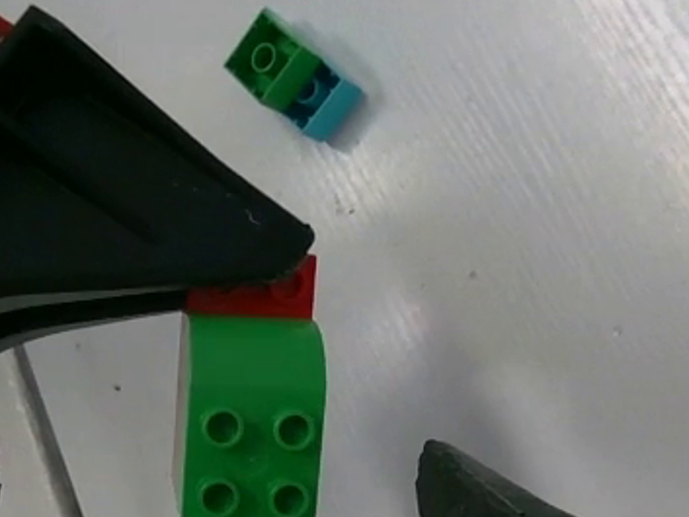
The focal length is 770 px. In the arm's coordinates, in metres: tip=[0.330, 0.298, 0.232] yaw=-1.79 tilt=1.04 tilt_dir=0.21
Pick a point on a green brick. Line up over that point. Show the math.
Green brick: pixel (252, 373)
Going straight down, the gripper lands at: (274, 447)
Error right in the image: about -0.005 m
Error up in the image: about 0.016 m
Image right, in the arm's axes = (cos(yaw), sin(yaw)) = (cos(-1.79), sin(-1.79)) = (-0.217, -0.976)
Image up, in the arm's axes = (-sin(yaw), cos(yaw)) = (0.976, -0.217)
Move = error right * image right + error up * image up = -0.005 * (-0.217, -0.976) + 0.016 * (0.976, -0.217) = (0.017, 0.001) m
New position = tip + move = (0.330, 0.298) + (0.017, 0.001) = (0.347, 0.299) m
Distance to move = sqrt(0.017^2 + 0.001^2) = 0.017 m
Lined up before the move (within 0.02 m)? 0.017 < 0.02, so yes
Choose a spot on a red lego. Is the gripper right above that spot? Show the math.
Red lego: pixel (287, 297)
Going straight down, the gripper lands at: (274, 447)
Error right in the image: about -0.007 m
Error up in the image: about 0.034 m
Image right, in the arm's axes = (cos(yaw), sin(yaw)) = (cos(-1.79), sin(-1.79)) = (-0.217, -0.976)
Image up, in the arm's axes = (-sin(yaw), cos(yaw)) = (0.976, -0.217)
Move = error right * image right + error up * image up = -0.007 * (-0.217, -0.976) + 0.034 * (0.976, -0.217) = (0.035, -0.001) m
New position = tip + move = (0.330, 0.298) + (0.035, -0.001) = (0.365, 0.297) m
Distance to move = sqrt(0.035^2 + (-0.001)^2) = 0.035 m
Lined up (within 0.02 m)? 0.035 >= 0.02, so no
